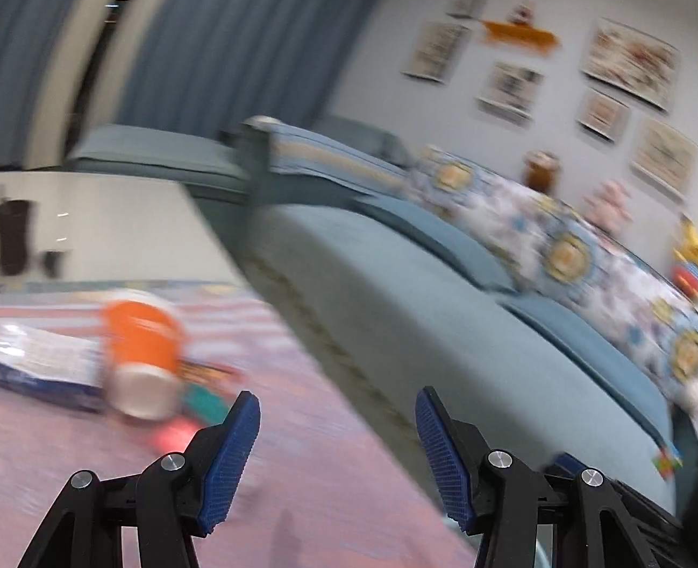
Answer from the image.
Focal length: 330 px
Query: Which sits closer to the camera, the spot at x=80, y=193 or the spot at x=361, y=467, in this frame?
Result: The spot at x=361, y=467
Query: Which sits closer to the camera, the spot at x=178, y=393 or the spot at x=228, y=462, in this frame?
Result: The spot at x=228, y=462
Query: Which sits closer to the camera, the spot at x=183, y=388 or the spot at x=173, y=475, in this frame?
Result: The spot at x=173, y=475
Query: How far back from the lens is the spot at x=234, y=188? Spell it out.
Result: One thousand one hundred eighty millimetres
